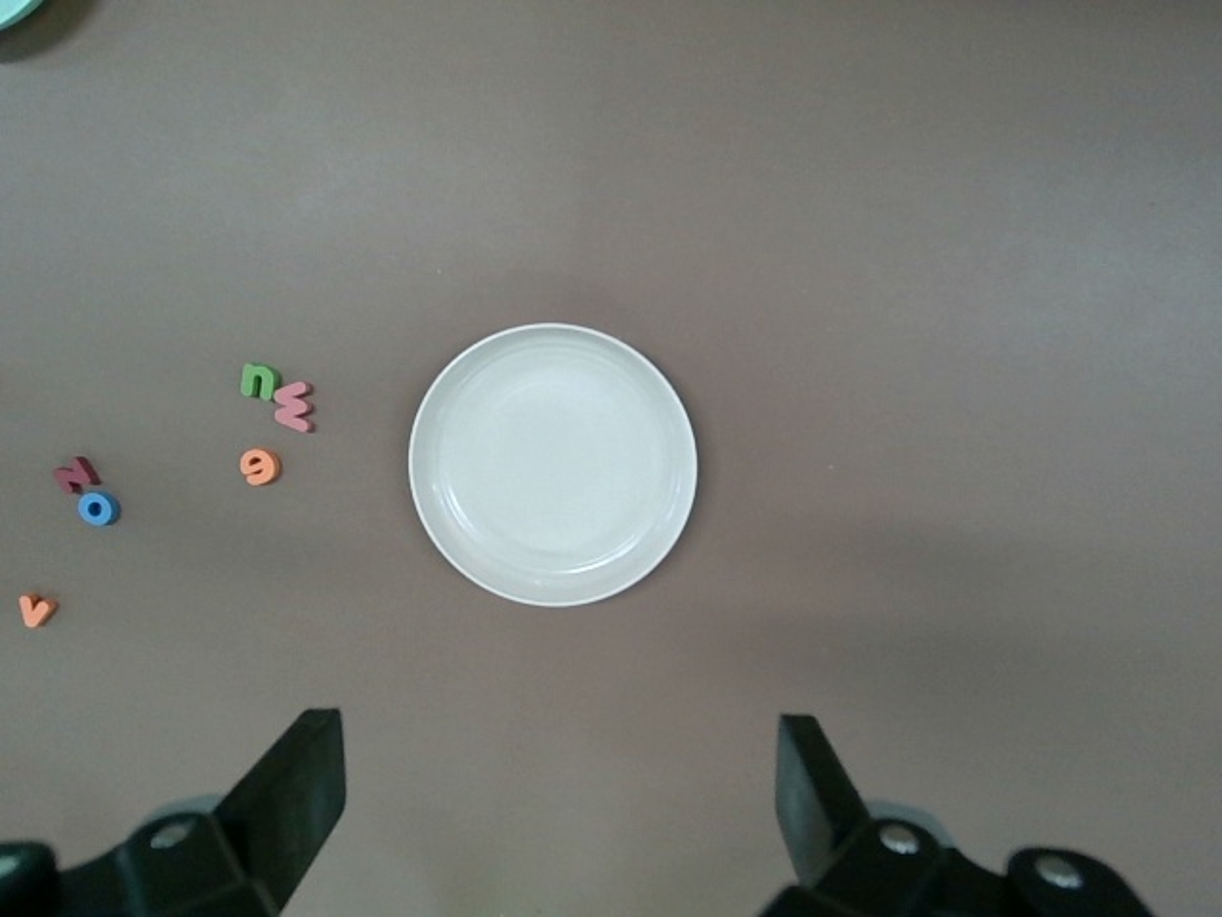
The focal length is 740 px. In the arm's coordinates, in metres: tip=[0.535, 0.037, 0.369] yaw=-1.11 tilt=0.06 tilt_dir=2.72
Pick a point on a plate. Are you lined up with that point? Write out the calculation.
Plate: pixel (554, 444)
Going straight down, the gripper lands at: (621, 464)
Offset right in the image ≈ -0.047 m
Offset up in the image ≈ 0.016 m
Image right, in the arm's axes = (cos(yaw), sin(yaw)) = (cos(-1.11), sin(-1.11)) = (0.445, -0.896)
Image up, in the arm's axes = (-sin(yaw), cos(yaw)) = (0.896, 0.445)
Move = offset right × image right + offset up × image up = -0.047 × (0.445, -0.896) + 0.016 × (0.896, 0.445) = (-0.007, 0.049) m
Goal = tip + move = (0.535, 0.037) + (-0.007, 0.049) = (0.528, 0.086) m
Distance to move = √((-0.007)² + 0.049²) = 0.049 m
Lined up (within 0.02 m)? 0.049 ≥ 0.02, so no
